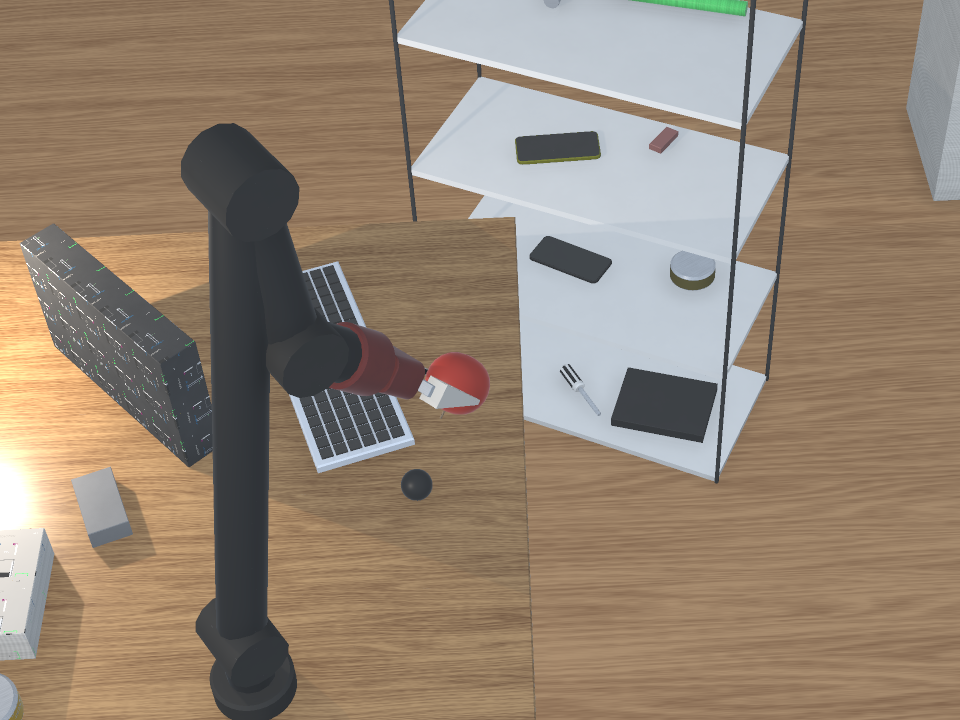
Depth-wise, the surface at (538, 312) exceeds the surface at (309, 308) by 1.6 metres.
The ball at (416, 484) lies at a distance from the box at (122, 343) of about 0.4 metres.
In this image, the depth of the surface at (21, 587) is roughly 2.0 metres.
The actual distance between the surface at (538, 312) and the surface at (309, 308) is close to 1.6 metres.
Going straight from the surface at (149, 295) to the surface at (51, 658) covers 0.6 metres.
